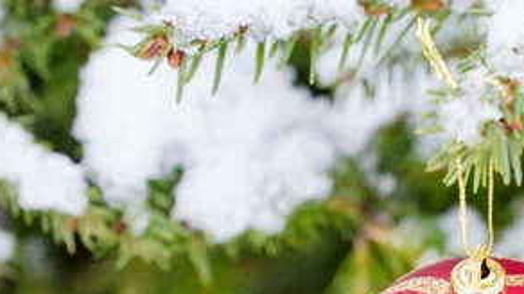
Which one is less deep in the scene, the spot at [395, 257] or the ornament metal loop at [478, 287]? ornament metal loop at [478, 287]
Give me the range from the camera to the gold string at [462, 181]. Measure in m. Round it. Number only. 0.24
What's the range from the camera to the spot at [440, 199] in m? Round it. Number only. 0.34
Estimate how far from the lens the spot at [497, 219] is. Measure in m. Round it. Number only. 0.34
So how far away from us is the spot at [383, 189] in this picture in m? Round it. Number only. 0.34
